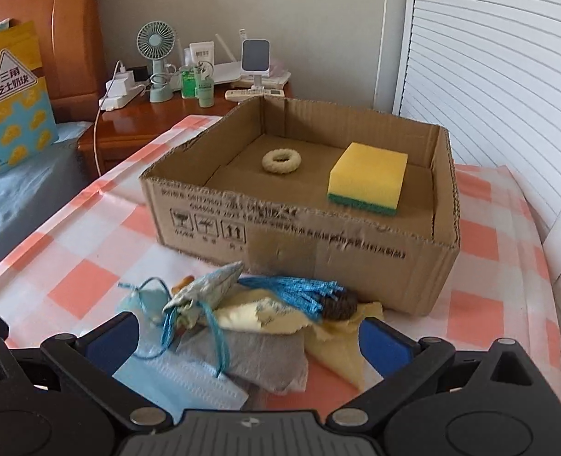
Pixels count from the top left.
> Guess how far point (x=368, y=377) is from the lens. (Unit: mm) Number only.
217
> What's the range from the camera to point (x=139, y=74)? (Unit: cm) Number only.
82.7
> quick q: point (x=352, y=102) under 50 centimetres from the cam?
No.
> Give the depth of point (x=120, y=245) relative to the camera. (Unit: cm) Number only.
31.4
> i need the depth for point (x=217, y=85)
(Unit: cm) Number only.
85.7
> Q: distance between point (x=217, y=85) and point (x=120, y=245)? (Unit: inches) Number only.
26.6
